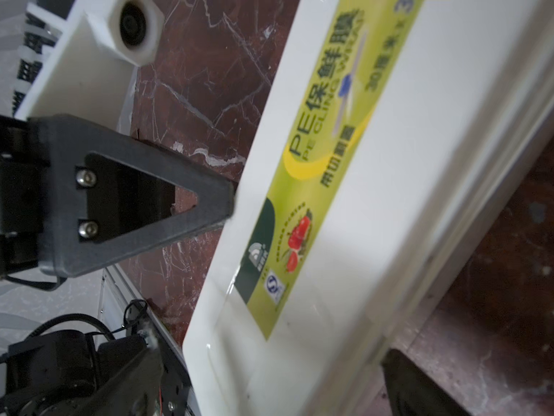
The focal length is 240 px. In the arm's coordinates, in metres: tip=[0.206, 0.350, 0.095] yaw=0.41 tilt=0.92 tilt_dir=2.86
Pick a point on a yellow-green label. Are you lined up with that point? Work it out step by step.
Yellow-green label: pixel (369, 28)
Where the gripper would land if it went straight down: (269, 358)
Offset right in the picture ≈ 0.044 m
Offset up in the picture ≈ 0.098 m
Picture right, in the arm's axes = (cos(yaw), sin(yaw)) = (cos(0.41), sin(0.41)) = (0.917, 0.399)
Picture up, in the arm's axes = (-sin(yaw), cos(yaw)) = (-0.399, 0.917)
Move = offset right × picture right + offset up × picture up = 0.044 × (0.917, 0.399) + 0.098 × (-0.399, 0.917) = (0.001, 0.107) m
New position = tip + move = (0.206, 0.350) + (0.001, 0.107) = (0.207, 0.457) m
Length of the move = √(0.001² + 0.107²) = 0.107 m
Lined up (within 0.02 m)? 0.107 ≥ 0.02, so no
